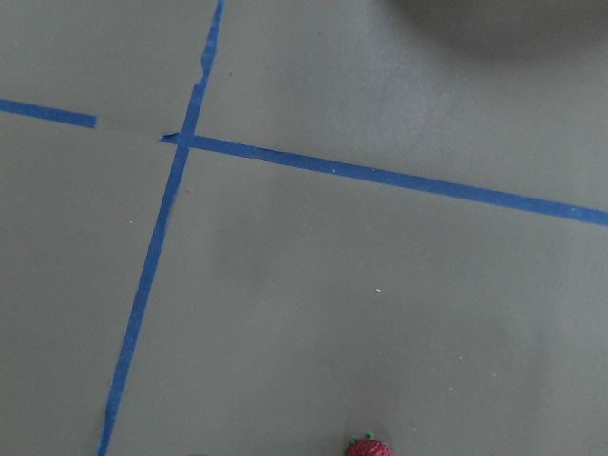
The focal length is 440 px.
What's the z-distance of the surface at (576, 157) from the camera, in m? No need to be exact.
0.31m

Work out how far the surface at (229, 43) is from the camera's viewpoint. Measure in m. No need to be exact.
0.34m

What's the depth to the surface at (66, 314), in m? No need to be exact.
0.31m

